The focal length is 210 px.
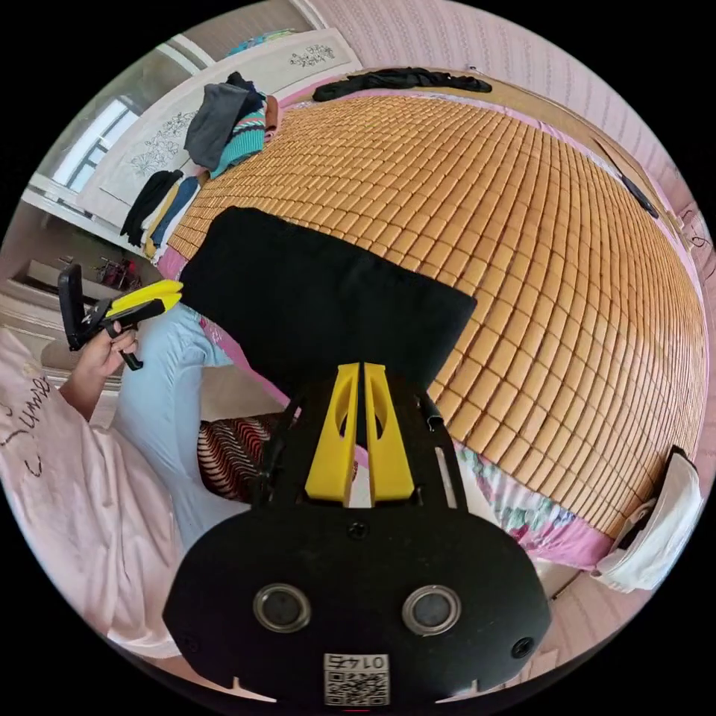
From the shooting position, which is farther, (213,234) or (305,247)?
(213,234)

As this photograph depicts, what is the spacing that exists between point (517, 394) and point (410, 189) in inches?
13.26

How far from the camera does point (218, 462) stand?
0.326 meters

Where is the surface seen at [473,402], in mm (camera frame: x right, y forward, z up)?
(125, 210, -40)

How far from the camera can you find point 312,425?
0.080 meters

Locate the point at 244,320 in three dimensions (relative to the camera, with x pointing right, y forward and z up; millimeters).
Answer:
(-180, 291, 70)

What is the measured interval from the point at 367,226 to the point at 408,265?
0.096 metres

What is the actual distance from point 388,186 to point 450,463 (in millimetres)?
392

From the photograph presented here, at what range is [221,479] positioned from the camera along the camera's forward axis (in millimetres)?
300

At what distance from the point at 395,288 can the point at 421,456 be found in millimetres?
206

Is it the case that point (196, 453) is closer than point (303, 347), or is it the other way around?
point (303, 347)

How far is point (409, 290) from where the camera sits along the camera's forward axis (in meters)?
0.227

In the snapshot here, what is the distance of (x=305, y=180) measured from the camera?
32.3cm

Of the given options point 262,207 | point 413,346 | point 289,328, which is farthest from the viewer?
point 262,207

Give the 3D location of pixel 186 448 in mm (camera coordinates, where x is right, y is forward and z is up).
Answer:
(-326, 295, -155)

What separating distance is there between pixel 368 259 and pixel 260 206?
0.312 meters

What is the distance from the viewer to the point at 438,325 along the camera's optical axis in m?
0.211

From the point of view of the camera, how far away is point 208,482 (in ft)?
0.928

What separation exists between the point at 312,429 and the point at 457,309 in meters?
0.196

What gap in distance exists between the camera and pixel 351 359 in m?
0.239

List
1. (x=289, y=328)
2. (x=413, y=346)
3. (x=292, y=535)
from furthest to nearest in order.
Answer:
(x=289, y=328) → (x=413, y=346) → (x=292, y=535)

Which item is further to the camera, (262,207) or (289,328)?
(262,207)

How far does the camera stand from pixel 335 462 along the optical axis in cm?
6.7
